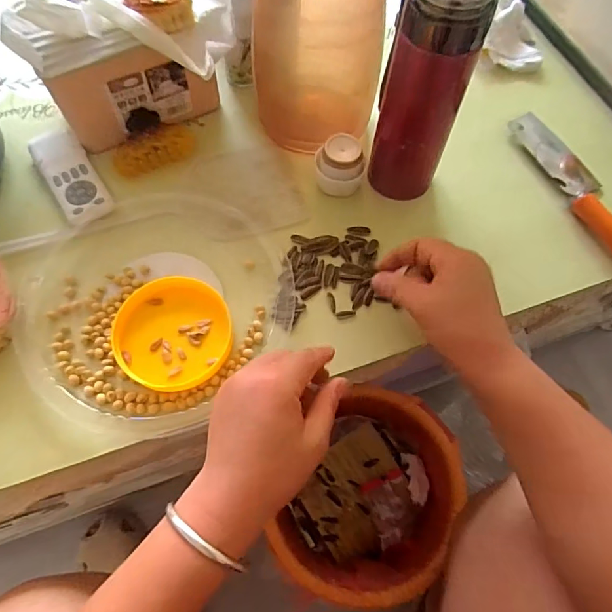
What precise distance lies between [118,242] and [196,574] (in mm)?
308

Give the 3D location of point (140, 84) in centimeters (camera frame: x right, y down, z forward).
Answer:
(-16.4, -22.0, 44.6)

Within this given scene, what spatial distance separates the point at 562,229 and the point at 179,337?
0.39 m

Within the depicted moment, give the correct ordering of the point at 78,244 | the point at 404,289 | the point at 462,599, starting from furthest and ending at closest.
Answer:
the point at 78,244 > the point at 462,599 > the point at 404,289

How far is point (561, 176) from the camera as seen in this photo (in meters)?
0.48

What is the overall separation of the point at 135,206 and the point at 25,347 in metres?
0.17

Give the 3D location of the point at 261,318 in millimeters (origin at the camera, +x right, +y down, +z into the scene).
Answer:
(-41, 11, 408)

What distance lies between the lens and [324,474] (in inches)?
24.38

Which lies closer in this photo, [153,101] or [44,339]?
[44,339]

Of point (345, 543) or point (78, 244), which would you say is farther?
point (345, 543)

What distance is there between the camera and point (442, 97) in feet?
1.20

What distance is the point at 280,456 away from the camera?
0.27 metres

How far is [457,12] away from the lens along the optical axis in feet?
1.03

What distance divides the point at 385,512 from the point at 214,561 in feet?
1.29

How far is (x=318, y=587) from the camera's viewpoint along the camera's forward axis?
1.679 feet

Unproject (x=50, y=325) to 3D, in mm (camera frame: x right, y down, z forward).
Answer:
(-229, 17, 402)

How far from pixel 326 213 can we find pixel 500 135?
0.727 feet

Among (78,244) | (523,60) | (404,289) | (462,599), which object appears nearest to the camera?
(404,289)

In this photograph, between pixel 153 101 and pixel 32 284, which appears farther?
pixel 153 101

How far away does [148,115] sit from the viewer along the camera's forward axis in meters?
0.47

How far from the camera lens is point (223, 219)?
0.45m

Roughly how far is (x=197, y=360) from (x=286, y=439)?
13.9 cm

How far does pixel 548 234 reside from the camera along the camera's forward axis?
0.46 meters
